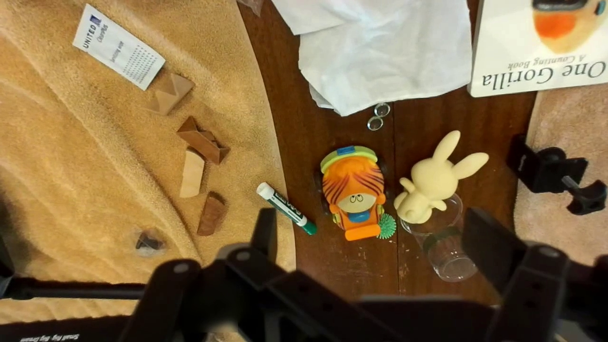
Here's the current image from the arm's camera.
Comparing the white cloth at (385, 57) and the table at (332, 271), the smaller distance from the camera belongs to the white cloth.
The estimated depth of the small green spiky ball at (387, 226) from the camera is 50.2 centimetres.
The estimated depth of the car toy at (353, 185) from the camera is 42.1 centimetres.
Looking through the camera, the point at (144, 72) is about 36.5 centimetres away.
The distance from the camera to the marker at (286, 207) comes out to 48.8 centimetres.
